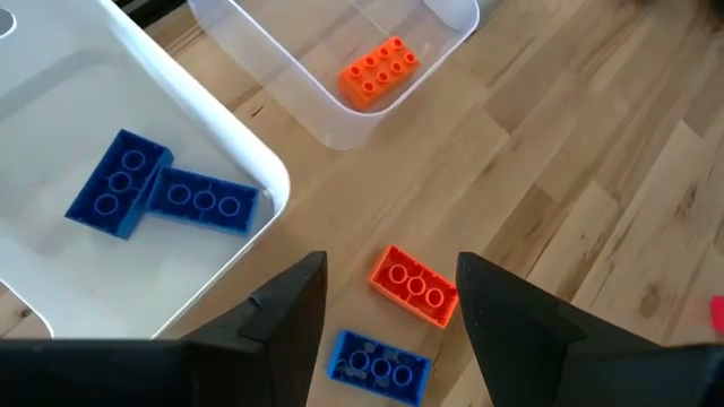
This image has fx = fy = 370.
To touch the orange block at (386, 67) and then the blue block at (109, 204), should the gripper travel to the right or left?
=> left
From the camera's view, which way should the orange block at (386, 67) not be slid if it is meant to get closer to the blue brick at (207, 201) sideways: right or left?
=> right
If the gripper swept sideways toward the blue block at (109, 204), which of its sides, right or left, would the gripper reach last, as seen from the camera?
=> left
